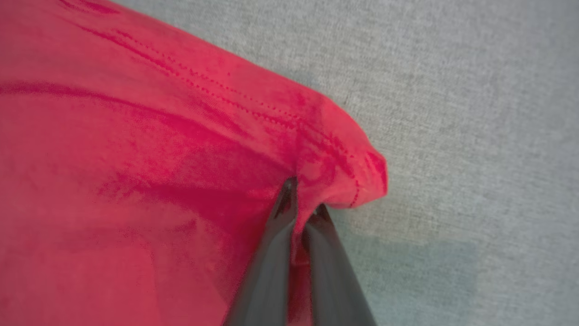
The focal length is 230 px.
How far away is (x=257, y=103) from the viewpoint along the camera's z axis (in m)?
0.08

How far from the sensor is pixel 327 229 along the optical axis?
0.07 m

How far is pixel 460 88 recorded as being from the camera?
0.08 metres

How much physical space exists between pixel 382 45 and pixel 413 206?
0.06 m

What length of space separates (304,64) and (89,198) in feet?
0.34

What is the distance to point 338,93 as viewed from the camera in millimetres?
83

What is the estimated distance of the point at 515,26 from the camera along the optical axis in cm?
8.4

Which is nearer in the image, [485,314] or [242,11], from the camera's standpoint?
[242,11]

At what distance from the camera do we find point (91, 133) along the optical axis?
9.0 centimetres

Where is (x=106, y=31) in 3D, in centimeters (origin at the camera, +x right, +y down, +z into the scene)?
(-7.1, -5.1, 8.4)

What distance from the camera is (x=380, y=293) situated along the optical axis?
0.314 ft

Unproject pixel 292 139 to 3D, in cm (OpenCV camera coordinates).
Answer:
(0.1, -0.9, 8.6)

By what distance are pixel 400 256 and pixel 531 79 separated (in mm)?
89

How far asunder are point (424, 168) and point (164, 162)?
10.3cm

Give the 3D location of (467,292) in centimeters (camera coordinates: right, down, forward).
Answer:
(8.0, 5.8, 9.7)

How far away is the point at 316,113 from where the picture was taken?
0.08m

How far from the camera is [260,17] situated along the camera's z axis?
0.08m

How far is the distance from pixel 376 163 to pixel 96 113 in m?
0.11

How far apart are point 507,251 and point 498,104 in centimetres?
6.4
